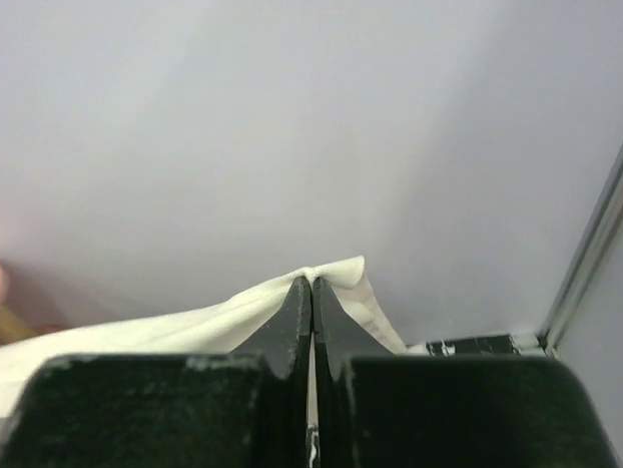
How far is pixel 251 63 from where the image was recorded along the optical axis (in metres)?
0.384

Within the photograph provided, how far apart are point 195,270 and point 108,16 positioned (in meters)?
0.332

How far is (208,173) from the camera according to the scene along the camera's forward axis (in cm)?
46.5

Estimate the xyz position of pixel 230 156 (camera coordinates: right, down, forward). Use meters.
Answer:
(-0.092, -0.088, 0.450)

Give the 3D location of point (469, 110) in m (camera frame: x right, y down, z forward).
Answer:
(0.171, -0.134, 0.422)

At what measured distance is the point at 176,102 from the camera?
40.6 centimetres

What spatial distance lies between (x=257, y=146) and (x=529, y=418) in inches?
17.13

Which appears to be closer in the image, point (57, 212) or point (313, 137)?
point (313, 137)

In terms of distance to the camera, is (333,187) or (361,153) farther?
(333,187)

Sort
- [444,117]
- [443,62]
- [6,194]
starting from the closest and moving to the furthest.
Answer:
[443,62] → [444,117] → [6,194]

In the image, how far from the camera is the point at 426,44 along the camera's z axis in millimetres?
377

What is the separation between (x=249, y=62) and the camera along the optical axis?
38.3cm

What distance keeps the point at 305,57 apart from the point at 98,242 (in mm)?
367

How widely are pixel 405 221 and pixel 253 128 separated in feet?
0.767

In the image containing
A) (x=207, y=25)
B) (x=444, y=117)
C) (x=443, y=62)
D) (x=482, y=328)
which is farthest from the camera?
(x=482, y=328)

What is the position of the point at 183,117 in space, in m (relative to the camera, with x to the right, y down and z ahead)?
(-0.136, -0.124, 0.418)

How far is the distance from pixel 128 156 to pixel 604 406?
2.519 feet

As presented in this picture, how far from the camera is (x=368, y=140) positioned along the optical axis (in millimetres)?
444

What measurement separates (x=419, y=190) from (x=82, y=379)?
488 millimetres

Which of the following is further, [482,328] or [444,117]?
[482,328]

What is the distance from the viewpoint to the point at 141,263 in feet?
1.834

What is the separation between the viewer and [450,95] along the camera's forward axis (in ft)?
1.347

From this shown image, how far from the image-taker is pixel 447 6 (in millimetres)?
356
